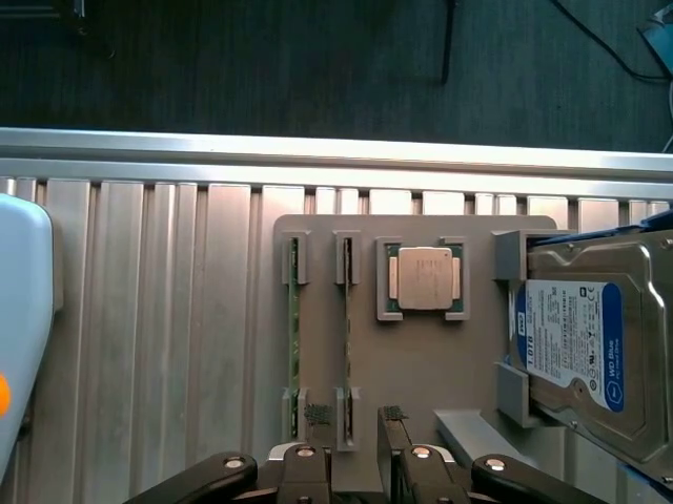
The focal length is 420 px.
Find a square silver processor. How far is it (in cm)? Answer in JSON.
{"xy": [424, 267], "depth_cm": 28.6}
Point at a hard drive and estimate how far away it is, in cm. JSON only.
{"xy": [592, 319], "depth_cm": 20.3}
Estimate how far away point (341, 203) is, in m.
0.310
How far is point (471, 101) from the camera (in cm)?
119.7
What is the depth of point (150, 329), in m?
0.302
